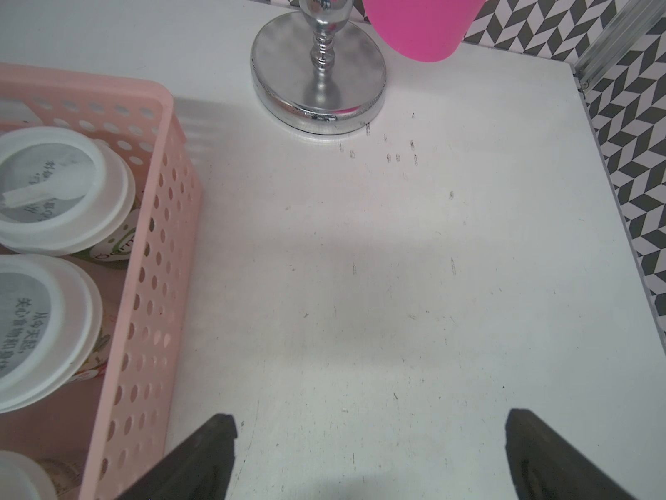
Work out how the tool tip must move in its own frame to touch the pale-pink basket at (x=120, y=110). The fingertips will meet the pale-pink basket at (x=120, y=110) after a gripper-frame move of 6.3 inches to the left, 3.5 inches up and 5.7 inches forward.
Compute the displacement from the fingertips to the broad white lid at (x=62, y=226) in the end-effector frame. I'd say 6.4 inches to the left, 1.4 inches up and 3.1 inches forward.
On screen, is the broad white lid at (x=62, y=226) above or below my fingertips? In the camera image, the broad white lid at (x=62, y=226) is above the fingertips.
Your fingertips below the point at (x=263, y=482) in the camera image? No.
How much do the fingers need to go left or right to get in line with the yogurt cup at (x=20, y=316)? 6.9 inches to the left.
